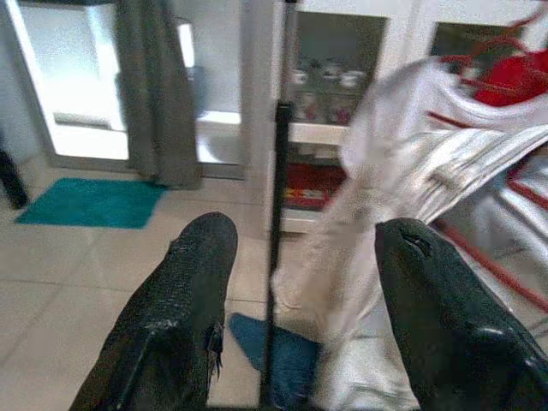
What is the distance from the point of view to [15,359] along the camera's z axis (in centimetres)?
87.1

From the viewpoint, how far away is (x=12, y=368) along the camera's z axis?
85.4 cm

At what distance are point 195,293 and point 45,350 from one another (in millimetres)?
1071

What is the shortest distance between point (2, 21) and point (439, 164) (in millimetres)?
1633

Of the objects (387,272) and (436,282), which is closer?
(436,282)

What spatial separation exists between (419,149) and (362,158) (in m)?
0.34

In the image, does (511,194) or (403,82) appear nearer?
(511,194)

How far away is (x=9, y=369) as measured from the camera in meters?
0.85

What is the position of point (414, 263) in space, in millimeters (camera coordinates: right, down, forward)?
(30, 13, 76)

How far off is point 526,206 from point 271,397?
0.73 m

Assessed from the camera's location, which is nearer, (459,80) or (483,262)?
(483,262)

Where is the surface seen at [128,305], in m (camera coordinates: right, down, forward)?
(-0.030, 0.020, 0.069)

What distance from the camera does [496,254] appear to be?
0.28 metres

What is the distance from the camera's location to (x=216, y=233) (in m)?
0.08

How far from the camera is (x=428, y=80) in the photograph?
503 mm

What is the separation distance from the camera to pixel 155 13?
1086 mm

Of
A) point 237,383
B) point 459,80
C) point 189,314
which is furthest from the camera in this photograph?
point 237,383

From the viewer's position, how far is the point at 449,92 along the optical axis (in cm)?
49.3

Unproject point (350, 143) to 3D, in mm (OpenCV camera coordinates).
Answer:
(134, -113, 648)

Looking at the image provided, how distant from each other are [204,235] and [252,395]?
0.88 metres

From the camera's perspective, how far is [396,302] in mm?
84

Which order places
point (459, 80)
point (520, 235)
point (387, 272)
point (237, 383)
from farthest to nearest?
point (237, 383)
point (459, 80)
point (520, 235)
point (387, 272)
